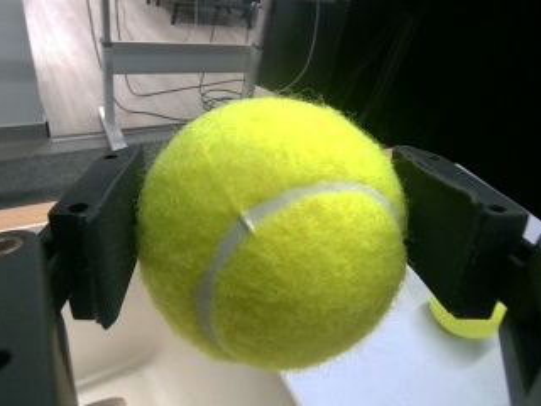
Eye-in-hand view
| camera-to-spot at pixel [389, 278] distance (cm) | 7.4 |
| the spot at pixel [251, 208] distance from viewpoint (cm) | 6.0 |
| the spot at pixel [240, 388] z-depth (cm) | 19.0 |
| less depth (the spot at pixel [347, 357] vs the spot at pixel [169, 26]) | spot at pixel [347, 357] |
